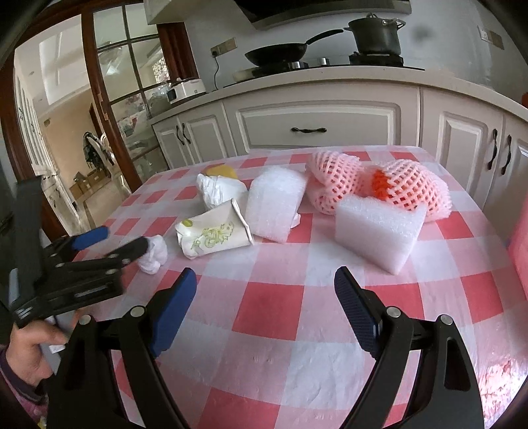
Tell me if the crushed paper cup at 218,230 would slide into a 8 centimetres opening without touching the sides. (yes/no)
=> yes
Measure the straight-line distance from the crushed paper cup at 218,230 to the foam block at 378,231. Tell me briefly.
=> Just about 16.5 centimetres.
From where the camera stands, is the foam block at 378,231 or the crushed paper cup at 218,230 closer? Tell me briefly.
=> The foam block is nearer the lens.
